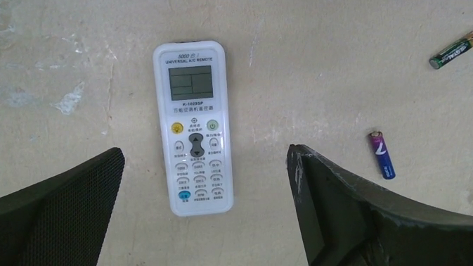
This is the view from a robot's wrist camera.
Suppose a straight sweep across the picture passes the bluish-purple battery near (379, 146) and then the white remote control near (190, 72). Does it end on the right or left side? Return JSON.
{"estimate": "left"}

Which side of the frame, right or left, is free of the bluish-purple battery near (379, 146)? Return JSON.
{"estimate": "left"}

